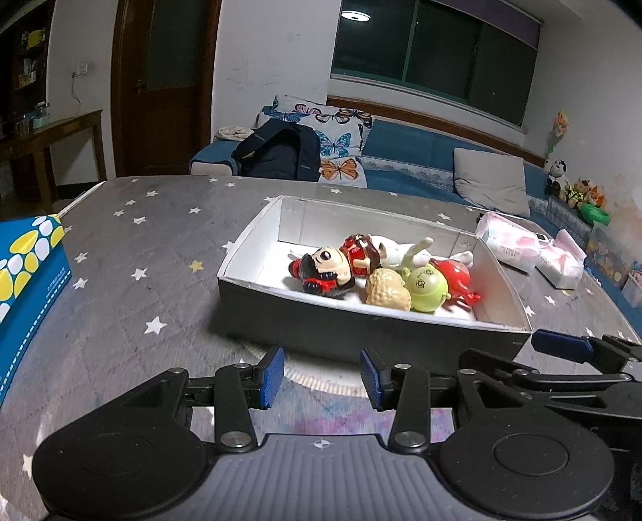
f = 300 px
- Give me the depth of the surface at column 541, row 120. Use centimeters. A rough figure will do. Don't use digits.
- One hundred ninety-six centimetres
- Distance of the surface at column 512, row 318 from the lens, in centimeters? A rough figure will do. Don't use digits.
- Twenty-six centimetres
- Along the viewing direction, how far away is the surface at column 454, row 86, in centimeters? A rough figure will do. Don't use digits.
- Two hundred sixteen centimetres
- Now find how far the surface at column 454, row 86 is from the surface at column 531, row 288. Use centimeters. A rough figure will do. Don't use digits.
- Two hundred sixty-eight centimetres
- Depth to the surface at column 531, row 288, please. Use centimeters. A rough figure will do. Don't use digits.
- Forty-one centimetres
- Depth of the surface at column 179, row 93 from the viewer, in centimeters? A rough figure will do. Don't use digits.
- One hundred seventy-three centimetres
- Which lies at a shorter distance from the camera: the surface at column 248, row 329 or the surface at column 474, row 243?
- The surface at column 248, row 329
